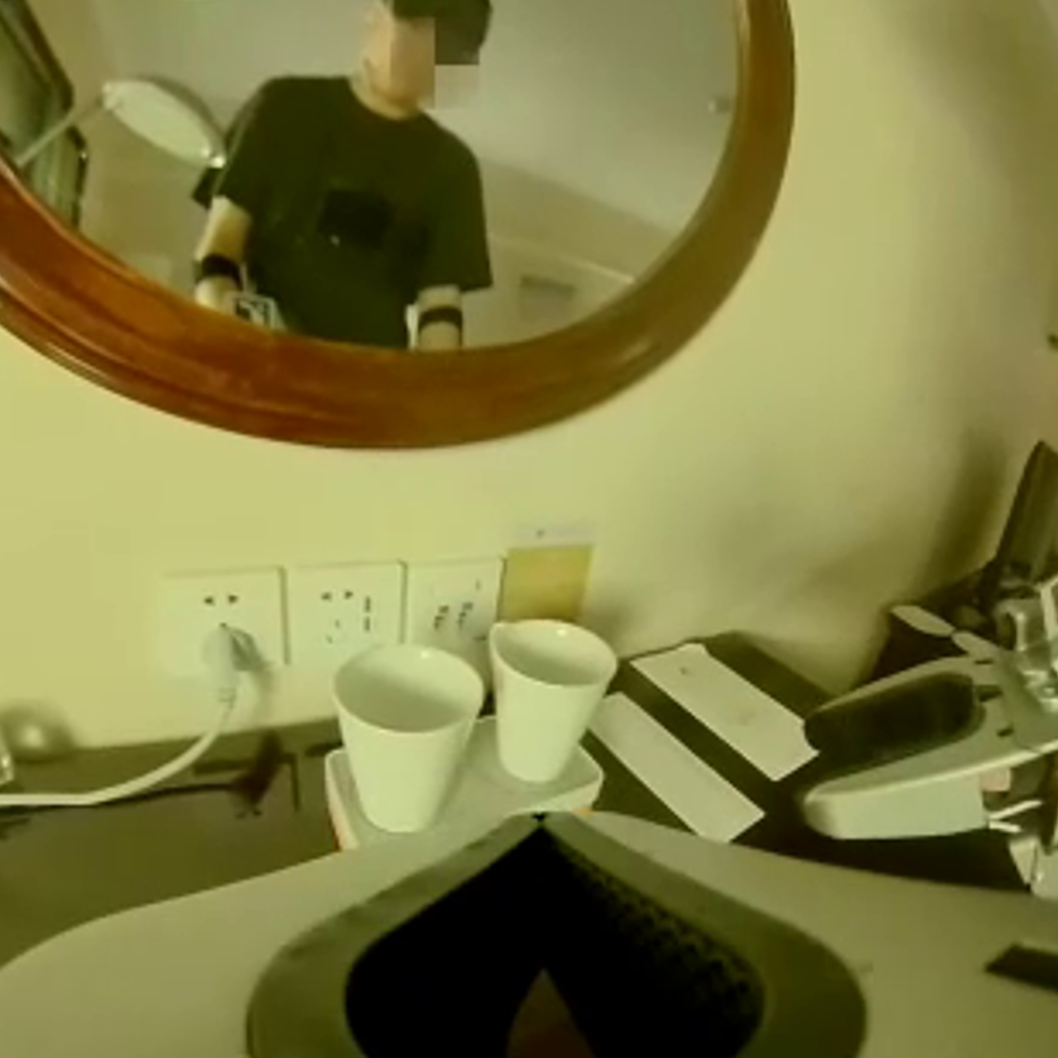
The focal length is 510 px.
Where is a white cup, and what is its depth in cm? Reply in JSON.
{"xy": [412, 703], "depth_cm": 31.1}
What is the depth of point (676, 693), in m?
0.544
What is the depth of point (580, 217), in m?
0.380
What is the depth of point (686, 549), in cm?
60.1
